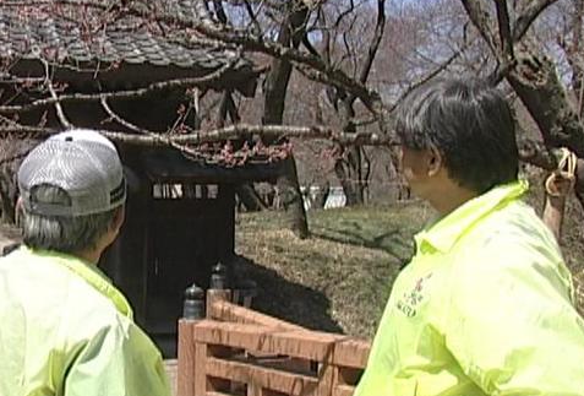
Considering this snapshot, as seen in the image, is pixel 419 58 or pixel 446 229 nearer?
pixel 446 229

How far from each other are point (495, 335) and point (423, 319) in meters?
0.16

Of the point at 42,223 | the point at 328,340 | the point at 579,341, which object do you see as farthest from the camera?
the point at 328,340

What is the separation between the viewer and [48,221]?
4.44 ft

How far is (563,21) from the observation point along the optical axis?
6.12m

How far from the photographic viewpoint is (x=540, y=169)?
195 inches

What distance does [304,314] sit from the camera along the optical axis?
34.9ft

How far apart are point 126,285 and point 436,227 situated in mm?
7531

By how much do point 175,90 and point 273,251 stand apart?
4.91 m

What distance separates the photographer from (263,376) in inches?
194

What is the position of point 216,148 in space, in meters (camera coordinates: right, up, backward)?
(-0.63, 0.40, -7.40)

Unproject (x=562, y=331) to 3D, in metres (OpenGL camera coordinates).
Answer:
(0.33, -0.17, -1.12)

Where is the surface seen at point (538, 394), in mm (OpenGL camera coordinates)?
(298, -237, -1093)

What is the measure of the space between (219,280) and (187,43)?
6.12 feet

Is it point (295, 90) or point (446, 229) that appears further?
point (295, 90)

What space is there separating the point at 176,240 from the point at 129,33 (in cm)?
234

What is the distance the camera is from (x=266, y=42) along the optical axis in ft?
17.1

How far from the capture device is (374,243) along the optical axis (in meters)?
13.3

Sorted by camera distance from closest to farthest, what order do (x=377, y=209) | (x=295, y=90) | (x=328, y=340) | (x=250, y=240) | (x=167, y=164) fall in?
1. (x=328, y=340)
2. (x=167, y=164)
3. (x=250, y=240)
4. (x=377, y=209)
5. (x=295, y=90)

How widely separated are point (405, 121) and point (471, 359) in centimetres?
41

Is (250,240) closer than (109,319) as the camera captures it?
No

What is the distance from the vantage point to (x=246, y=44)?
5.14 m

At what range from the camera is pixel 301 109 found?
18398 mm
